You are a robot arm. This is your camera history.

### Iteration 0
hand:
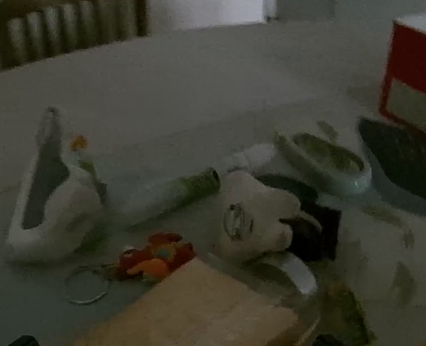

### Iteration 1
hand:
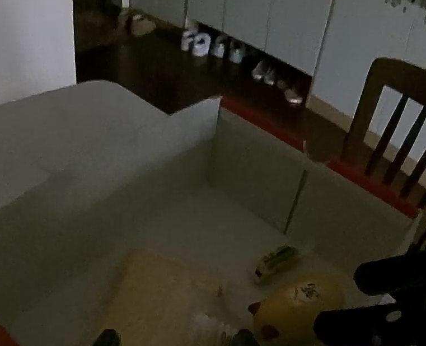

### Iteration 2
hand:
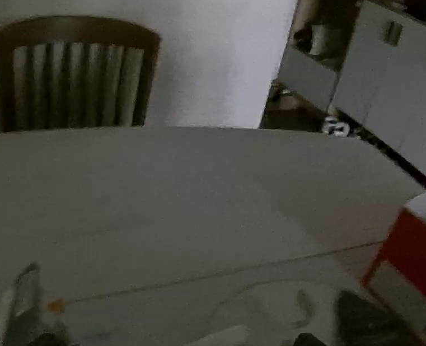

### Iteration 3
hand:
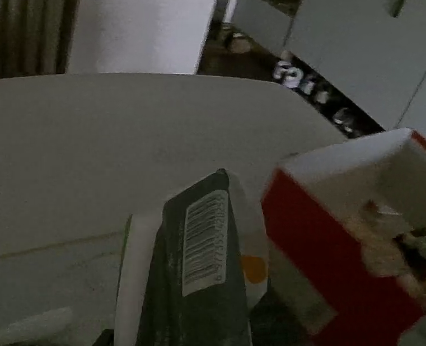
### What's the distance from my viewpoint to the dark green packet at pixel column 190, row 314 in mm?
108 millimetres or so.

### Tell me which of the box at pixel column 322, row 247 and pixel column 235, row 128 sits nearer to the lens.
I'd say the box at pixel column 322, row 247.

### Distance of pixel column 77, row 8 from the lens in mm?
The camera is 1032 millimetres from pixel column 77, row 8.

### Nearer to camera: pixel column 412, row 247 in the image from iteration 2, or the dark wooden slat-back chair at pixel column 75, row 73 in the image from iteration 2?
That's pixel column 412, row 247 in the image from iteration 2.

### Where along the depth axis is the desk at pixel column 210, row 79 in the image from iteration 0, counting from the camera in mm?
487 millimetres.

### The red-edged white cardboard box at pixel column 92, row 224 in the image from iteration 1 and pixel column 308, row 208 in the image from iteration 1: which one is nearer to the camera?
The red-edged white cardboard box at pixel column 92, row 224 in the image from iteration 1 is closest.

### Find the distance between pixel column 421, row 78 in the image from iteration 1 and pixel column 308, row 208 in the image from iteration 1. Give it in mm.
~620 millimetres

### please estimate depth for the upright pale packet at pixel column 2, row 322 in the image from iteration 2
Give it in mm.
The camera is 272 millimetres from the upright pale packet at pixel column 2, row 322 in the image from iteration 2.

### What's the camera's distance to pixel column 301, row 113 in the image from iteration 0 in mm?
Approximately 419 millimetres.

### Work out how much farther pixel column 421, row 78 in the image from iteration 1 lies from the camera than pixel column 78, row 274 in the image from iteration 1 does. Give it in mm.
481 millimetres, approximately.

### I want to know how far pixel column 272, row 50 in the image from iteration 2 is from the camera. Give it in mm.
Somewhere near 1455 millimetres.

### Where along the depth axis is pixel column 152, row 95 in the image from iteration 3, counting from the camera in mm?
It's 572 millimetres away.

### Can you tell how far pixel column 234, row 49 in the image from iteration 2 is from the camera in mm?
Somewhere near 1387 millimetres.

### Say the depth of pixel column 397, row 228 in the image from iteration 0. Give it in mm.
About 283 millimetres.

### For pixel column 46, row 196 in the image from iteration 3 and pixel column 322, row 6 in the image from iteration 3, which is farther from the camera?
Probably pixel column 322, row 6 in the image from iteration 3.

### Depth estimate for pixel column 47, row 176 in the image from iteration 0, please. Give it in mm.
Roughly 231 millimetres from the viewpoint.

